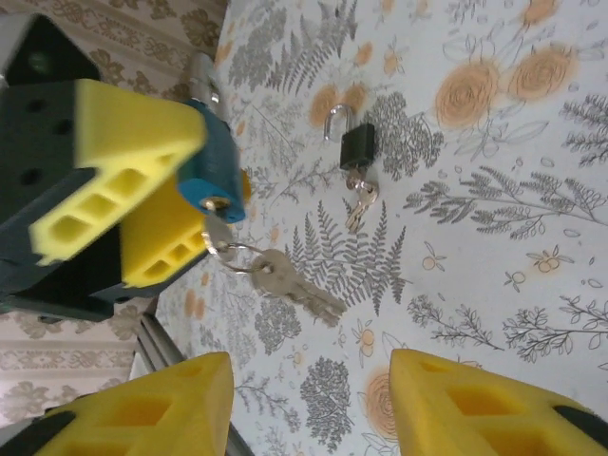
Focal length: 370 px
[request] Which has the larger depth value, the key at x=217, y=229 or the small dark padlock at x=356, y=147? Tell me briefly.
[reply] The small dark padlock is more distant.
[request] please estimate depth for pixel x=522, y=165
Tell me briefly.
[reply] Roughly 18.9 centimeters from the viewpoint.
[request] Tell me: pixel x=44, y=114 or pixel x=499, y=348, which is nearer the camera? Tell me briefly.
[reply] Pixel x=44, y=114, it seems.
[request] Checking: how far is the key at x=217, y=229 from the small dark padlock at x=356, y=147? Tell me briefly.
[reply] Approximately 16.9 centimeters.
